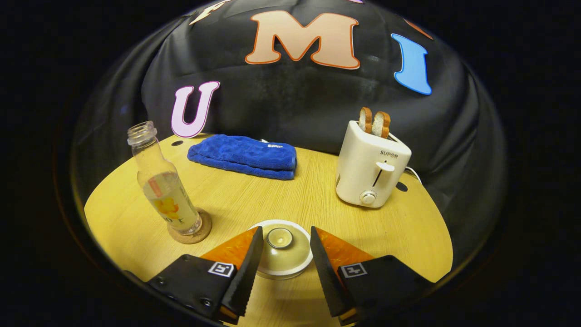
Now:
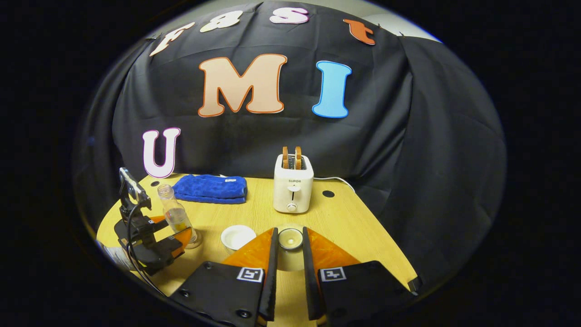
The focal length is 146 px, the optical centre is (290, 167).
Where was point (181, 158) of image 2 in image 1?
[216, 119]
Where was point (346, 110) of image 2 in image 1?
[430, 88]
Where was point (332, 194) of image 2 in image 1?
[405, 188]
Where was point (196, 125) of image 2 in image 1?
[240, 76]
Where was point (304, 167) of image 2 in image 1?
[392, 139]
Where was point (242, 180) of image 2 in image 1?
[291, 148]
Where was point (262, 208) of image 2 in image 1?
[317, 192]
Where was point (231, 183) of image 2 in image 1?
[276, 149]
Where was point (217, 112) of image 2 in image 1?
[270, 59]
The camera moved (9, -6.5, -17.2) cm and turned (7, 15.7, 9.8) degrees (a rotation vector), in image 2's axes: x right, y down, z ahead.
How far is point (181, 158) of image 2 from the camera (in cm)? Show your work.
Same point in image 1: (216, 119)
Lens distortion: too large to triangulate
Depth by eye ≈ 63.2 cm
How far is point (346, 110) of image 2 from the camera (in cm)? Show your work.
Same point in image 1: (430, 88)
Lens distortion: too large to triangulate
Depth by eye ≈ 57.2 cm
